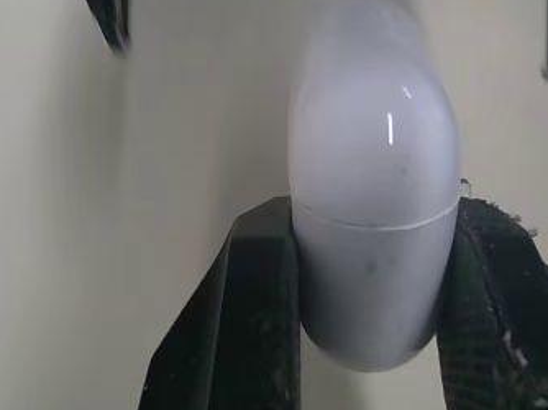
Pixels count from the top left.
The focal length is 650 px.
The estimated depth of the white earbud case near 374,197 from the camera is 6.8 centimeters.
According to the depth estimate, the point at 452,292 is 7.7 centimeters from the camera.
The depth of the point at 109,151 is 16.9 centimeters.
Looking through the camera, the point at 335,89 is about 7.0 centimeters away.
